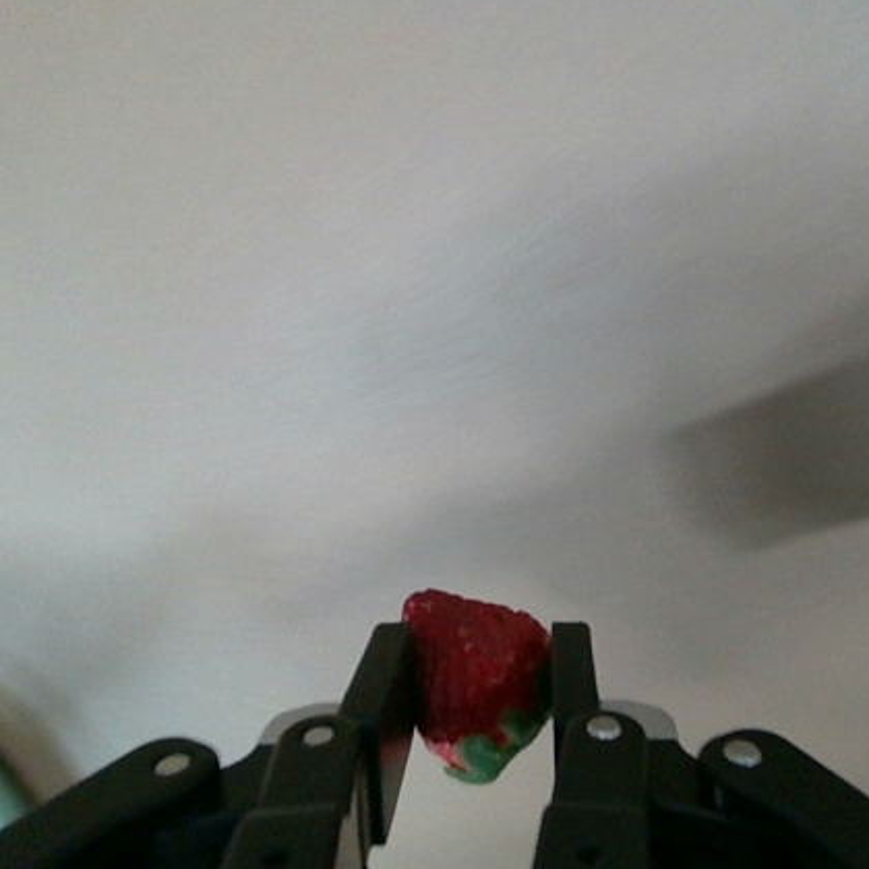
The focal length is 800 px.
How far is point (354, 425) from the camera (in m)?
0.248
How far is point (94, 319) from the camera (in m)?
0.288
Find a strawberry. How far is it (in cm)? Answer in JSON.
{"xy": [474, 685], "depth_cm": 14.6}
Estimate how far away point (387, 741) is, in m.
0.131
